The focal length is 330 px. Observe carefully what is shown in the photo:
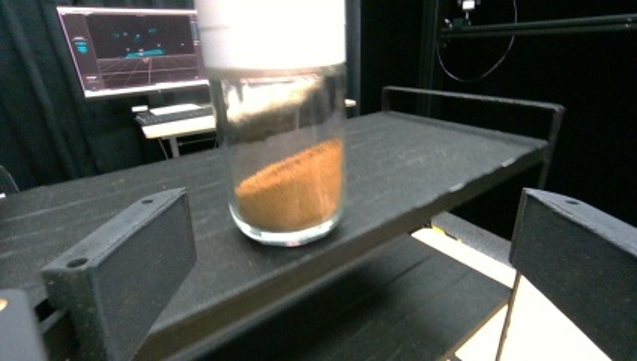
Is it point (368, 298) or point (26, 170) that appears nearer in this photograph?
point (368, 298)

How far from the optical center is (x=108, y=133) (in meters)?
1.674

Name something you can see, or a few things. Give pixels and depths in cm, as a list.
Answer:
- lit monitor [128, 48]: 148.2 cm

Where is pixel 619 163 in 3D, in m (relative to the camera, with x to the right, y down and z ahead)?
(0.874, -0.051, 0.940)

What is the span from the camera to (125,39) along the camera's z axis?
146.6cm

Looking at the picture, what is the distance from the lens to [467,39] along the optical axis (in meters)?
1.274

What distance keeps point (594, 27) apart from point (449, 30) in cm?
47.8

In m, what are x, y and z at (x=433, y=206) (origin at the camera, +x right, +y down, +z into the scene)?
(0.069, 0.016, 0.197)

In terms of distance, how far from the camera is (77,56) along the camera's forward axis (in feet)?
4.556

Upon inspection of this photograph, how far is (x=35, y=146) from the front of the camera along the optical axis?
1535 mm

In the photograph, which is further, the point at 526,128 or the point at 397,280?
the point at 526,128

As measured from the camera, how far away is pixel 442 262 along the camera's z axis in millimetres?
372

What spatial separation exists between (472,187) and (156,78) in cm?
169.7

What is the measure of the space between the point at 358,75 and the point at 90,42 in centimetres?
123.2

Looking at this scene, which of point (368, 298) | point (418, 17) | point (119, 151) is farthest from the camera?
point (119, 151)

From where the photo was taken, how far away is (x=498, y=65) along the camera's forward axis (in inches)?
47.14

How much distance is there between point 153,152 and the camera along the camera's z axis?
178.9cm

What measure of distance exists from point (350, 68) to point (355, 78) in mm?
64
